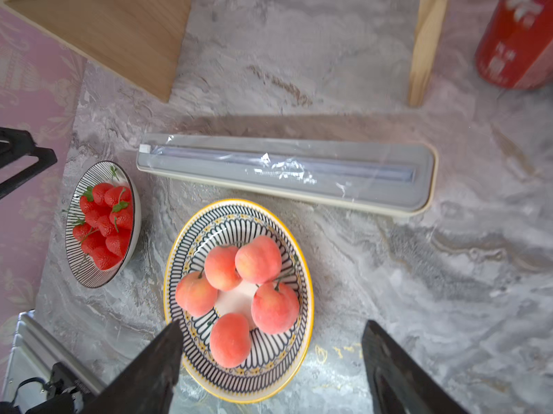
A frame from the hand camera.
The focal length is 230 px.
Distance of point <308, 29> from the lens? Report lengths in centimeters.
30.1 cm.
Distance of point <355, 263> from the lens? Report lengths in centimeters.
24.9 cm.
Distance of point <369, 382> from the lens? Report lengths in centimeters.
8.6 cm.
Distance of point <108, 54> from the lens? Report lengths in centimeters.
31.2 cm.
